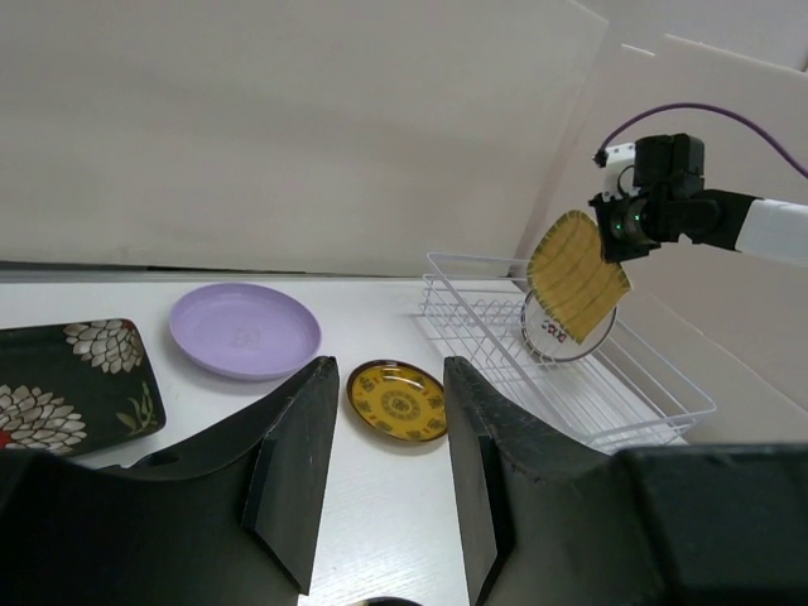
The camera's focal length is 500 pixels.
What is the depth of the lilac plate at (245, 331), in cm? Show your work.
Actual span ≈ 19.4 cm
Edge pixels: (171, 316), (318, 346)
Span in the image = √((318 - 171)² + (346 - 316)²) = 150 px
Depth = focal length × actual span / span in the image = 500 × 19.4 / 150 = 64.7 cm
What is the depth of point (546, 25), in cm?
82.9
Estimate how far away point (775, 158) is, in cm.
72.3
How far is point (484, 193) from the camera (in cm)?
99.0
